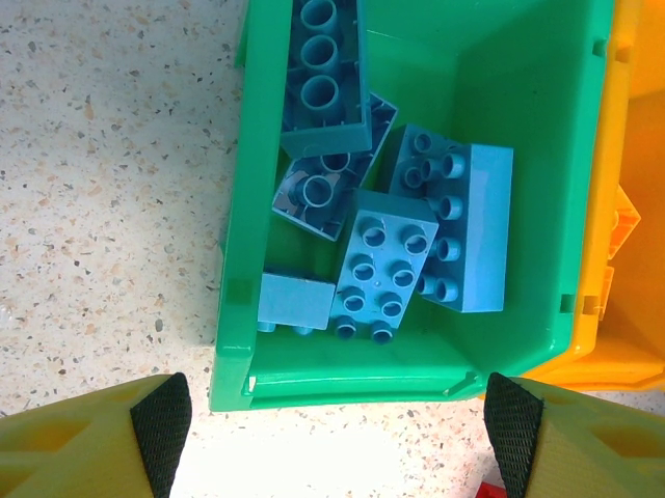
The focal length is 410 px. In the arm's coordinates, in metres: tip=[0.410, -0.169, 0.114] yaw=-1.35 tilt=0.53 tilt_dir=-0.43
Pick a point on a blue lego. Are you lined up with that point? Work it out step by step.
Blue lego: at (389, 238)
Where the gripper would land: (280, 328)
Offset right in the picture: about 0.038 m
Offset up in the picture: about 0.034 m
Picture right, in the arm's axes = (cos(yaw), sin(yaw)) = (cos(-1.35), sin(-1.35)) = (0.219, -0.976)
Picture up, in the arm's axes = (-sin(yaw), cos(yaw)) = (0.976, 0.219)
Move = offset right * picture right + offset up * picture up = 0.038 * (0.219, -0.976) + 0.034 * (0.976, 0.219) = (0.042, -0.030) m
New position = tip + move = (0.410, -0.169) + (0.042, -0.030) = (0.452, -0.199) m
Length of the move = sqrt(0.042^2 + (-0.030)^2) = 0.052 m
Lined up (within 0.02 m)? 0.052 >= 0.02, so no
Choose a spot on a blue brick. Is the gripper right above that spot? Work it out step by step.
Blue brick: at (292, 301)
Where the gripper would land: (280, 328)
Offset right in the picture: about 0.004 m
Offset up in the picture: about 0.010 m
Picture right, in the arm's axes = (cos(yaw), sin(yaw)) = (cos(-1.35), sin(-1.35)) = (0.219, -0.976)
Picture up, in the arm's axes = (-sin(yaw), cos(yaw)) = (0.976, 0.219)
Move = offset right * picture right + offset up * picture up = 0.004 * (0.219, -0.976) + 0.010 * (0.976, 0.219) = (0.011, -0.002) m
New position = tip + move = (0.410, -0.169) + (0.011, -0.002) = (0.421, -0.171) m
Length of the move = sqrt(0.011^2 + (-0.002)^2) = 0.011 m
Lined up (within 0.02 m)? 0.011 < 0.02, so yes
